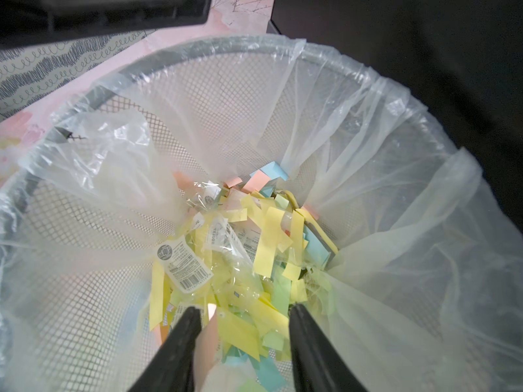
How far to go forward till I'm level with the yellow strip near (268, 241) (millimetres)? 126 mm
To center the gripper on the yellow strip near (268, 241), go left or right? Right
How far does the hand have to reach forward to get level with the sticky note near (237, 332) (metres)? 0.060 m
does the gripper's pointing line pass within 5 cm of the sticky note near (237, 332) No
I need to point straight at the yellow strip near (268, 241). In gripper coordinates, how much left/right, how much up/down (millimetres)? Right: 26 mm, down: 62 mm
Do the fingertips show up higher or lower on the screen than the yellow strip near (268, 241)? Lower
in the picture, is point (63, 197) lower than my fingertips No
